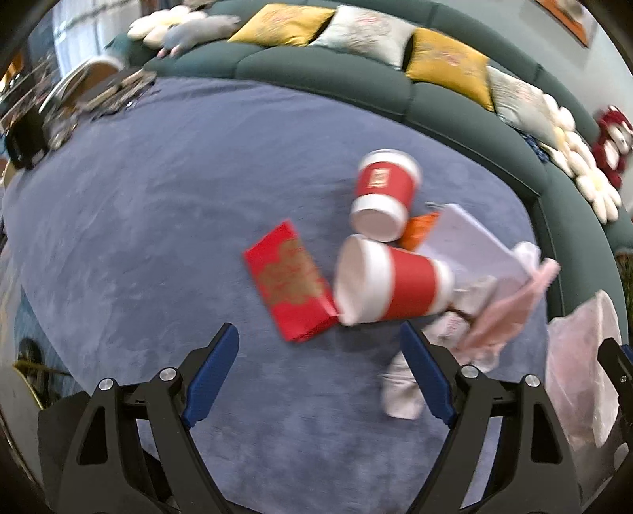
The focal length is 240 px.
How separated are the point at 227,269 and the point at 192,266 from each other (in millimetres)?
36

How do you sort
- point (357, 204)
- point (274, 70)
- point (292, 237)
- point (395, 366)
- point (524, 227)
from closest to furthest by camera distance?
point (395, 366)
point (292, 237)
point (357, 204)
point (524, 227)
point (274, 70)

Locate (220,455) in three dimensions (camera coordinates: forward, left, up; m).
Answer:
(0.131, 0.076, -0.156)

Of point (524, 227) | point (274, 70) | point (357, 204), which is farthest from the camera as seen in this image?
point (274, 70)

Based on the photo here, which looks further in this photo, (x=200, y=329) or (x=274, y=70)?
(x=274, y=70)

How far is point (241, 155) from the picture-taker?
29.4 centimetres

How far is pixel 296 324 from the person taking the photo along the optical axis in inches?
7.20

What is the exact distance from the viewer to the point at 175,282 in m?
0.20

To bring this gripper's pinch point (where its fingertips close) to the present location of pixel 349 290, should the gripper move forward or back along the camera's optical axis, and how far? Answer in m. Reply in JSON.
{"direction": "forward", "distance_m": 0.046}

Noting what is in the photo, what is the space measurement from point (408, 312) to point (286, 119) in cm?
34.3

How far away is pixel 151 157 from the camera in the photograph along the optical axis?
0.908ft

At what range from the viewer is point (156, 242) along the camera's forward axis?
0.21m

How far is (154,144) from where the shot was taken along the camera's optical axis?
0.29 meters

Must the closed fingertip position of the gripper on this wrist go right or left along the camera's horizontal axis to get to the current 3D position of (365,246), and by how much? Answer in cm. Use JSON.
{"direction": "right", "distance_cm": 3.4}

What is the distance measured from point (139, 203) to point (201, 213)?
0.09 meters

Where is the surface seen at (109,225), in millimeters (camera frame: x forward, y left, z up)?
(213, 252, 37)

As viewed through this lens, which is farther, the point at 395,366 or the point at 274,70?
the point at 274,70

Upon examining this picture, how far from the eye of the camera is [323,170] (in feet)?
0.98

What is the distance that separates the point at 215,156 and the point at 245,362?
0.850 ft

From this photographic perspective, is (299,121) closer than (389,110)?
Yes

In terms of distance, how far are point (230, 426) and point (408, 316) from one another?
0.547 ft

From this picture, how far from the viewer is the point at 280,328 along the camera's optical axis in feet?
0.63

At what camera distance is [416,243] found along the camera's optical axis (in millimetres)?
236

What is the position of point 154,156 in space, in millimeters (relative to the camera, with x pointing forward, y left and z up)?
(278, 241, 147)

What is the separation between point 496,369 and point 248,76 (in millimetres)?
1116

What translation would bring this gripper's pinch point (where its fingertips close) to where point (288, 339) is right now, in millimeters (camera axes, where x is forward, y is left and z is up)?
(54, 23, -31)

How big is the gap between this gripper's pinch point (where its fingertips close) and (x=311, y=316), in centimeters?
4.9
